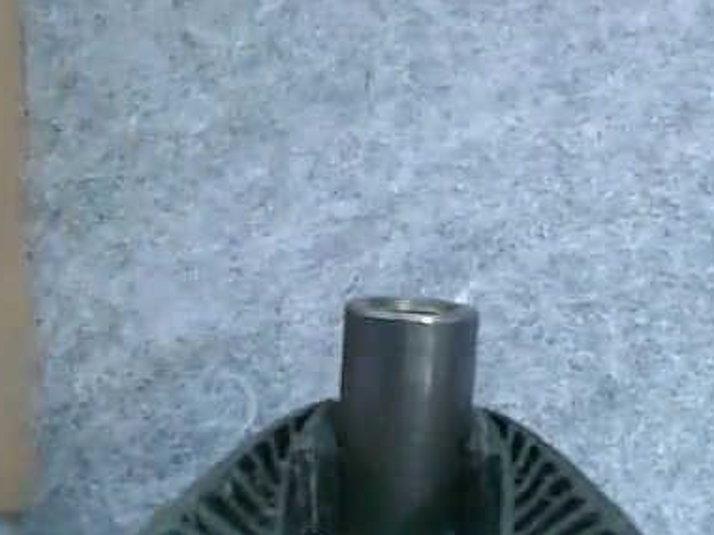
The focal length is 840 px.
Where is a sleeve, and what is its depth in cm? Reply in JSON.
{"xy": [406, 380], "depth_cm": 11.0}
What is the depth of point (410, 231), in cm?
21.2
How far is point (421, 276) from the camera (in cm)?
20.8
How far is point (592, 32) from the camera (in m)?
0.225
